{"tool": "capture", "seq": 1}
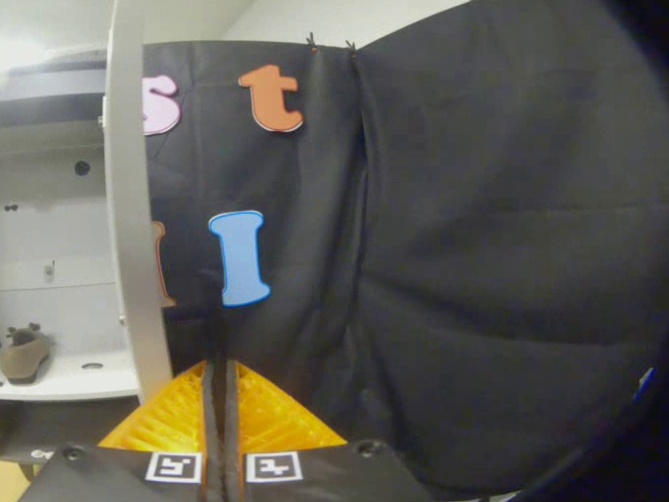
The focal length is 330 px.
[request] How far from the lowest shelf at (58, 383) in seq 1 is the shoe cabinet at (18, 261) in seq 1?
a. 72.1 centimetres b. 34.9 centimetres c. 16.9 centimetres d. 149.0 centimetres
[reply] b
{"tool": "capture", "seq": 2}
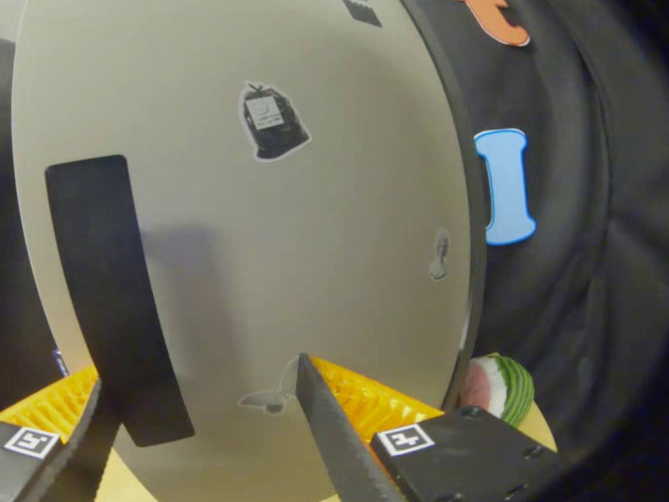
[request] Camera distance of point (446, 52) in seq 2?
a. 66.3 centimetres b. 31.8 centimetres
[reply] a
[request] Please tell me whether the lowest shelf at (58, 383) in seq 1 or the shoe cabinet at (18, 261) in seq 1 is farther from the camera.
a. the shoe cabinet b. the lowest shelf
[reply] a
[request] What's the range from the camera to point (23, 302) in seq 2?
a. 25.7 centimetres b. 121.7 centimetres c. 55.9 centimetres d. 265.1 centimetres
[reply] c
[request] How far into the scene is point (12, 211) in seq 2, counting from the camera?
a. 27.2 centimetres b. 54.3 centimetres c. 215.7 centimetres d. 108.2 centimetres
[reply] b
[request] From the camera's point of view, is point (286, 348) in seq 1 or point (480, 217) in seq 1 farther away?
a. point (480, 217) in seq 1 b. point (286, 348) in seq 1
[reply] b
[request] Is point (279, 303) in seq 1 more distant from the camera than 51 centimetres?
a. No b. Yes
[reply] b
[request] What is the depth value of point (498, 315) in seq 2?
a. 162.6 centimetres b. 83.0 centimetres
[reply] b
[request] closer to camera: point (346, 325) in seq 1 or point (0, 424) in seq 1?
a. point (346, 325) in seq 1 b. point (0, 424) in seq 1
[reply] b
